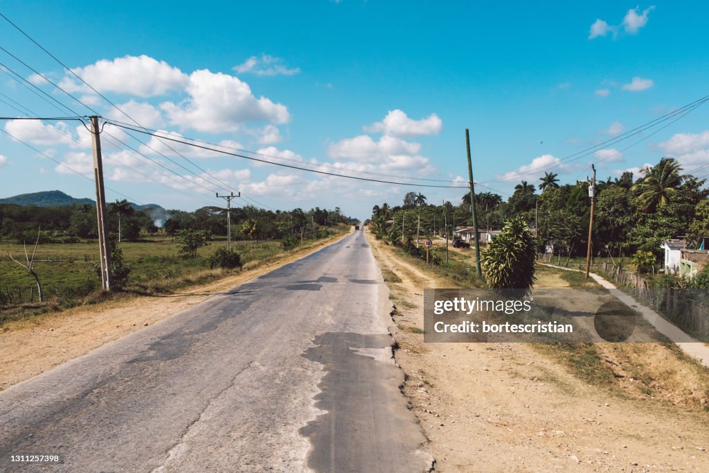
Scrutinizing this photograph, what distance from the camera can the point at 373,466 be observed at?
517cm

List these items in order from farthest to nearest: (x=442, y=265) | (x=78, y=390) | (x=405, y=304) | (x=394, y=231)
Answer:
(x=394, y=231)
(x=442, y=265)
(x=405, y=304)
(x=78, y=390)

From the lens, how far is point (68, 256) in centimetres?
5488

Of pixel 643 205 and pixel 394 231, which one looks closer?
pixel 643 205

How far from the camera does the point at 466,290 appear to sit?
791 inches

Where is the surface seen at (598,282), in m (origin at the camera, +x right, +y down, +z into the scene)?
(18.14, 3.42, 31.59)

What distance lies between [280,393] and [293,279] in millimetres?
16246

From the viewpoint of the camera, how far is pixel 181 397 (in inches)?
276

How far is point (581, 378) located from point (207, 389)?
808 centimetres

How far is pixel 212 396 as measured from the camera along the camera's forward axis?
23.2 ft

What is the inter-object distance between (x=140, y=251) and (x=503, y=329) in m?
67.4

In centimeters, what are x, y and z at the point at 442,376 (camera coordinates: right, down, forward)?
(194, 307, 935)

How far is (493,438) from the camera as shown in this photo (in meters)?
6.37

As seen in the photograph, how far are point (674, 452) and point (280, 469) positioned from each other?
565 cm

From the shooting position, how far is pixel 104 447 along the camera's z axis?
5.36m

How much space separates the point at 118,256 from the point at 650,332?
2615cm

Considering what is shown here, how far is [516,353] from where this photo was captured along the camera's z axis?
1152cm

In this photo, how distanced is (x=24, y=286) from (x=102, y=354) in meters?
28.4

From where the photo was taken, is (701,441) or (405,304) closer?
(701,441)

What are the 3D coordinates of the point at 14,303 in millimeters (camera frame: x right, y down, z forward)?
(-12165, 2388, 15195)

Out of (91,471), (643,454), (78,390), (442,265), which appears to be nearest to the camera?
(91,471)

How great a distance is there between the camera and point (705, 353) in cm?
1330

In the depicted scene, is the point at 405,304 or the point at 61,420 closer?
the point at 61,420
